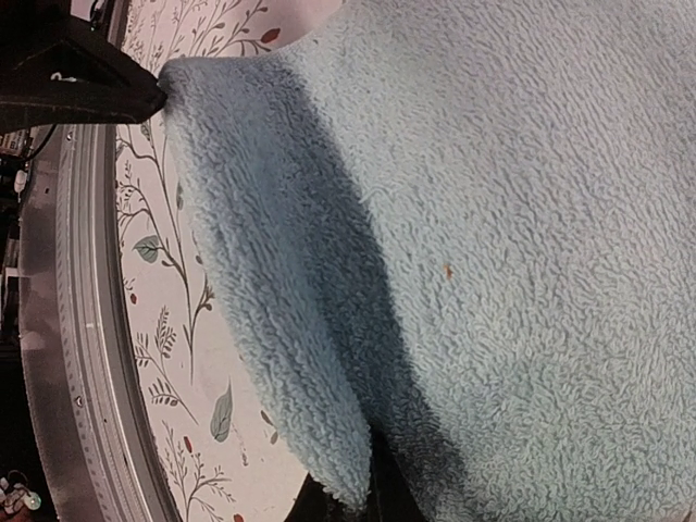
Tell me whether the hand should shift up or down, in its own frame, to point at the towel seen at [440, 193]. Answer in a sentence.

For pointing at the towel seen at [440, 193], the required vertical shift in the end effector's frame is up.

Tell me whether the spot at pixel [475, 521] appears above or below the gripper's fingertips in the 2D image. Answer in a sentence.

In the 2D image, the spot at pixel [475, 521] is below the gripper's fingertips.

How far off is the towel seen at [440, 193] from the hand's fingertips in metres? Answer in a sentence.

The separation between the fingertips and the towel seen at [440, 193] measures 0.071 meters.

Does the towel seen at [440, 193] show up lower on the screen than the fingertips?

No.

